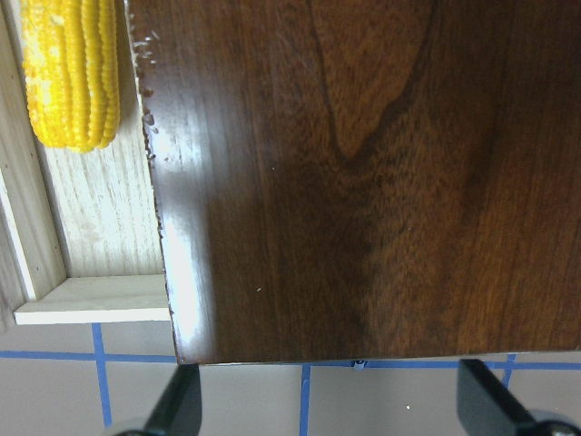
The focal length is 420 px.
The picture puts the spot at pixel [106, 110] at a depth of 25.6 cm.
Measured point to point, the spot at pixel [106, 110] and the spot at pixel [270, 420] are 42.6 cm apart.
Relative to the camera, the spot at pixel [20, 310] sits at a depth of 27.8 cm.
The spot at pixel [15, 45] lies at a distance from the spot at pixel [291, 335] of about 26.1 cm.
